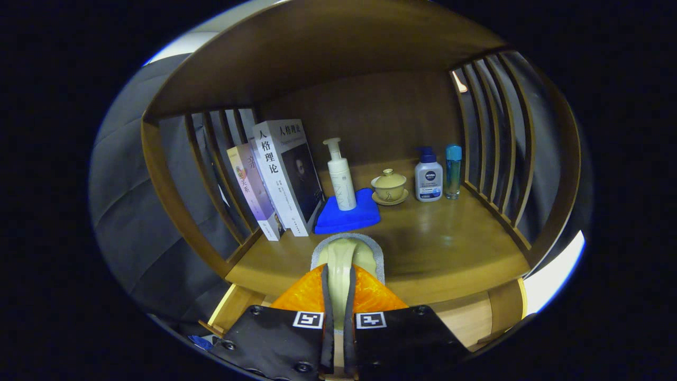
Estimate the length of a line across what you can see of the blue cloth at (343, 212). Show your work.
Real size ~ 12.6 cm
Edges: (317, 219), (376, 204)
Apparent size = sqrt((376 - 317)**2 + (219 - 204)**2) = 61 px
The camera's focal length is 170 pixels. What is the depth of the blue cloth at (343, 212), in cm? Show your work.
Distance from the camera = focal length * real size / apparent size = 170 * 12.6 / 61 = 35.1 cm
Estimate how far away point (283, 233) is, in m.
0.362
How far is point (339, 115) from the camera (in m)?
0.376
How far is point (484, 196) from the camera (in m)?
0.283
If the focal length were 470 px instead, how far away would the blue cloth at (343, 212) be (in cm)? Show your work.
Distance from the camera = focal length * real size / apparent size = 470 * 12.6 / 61 = 97.1 cm
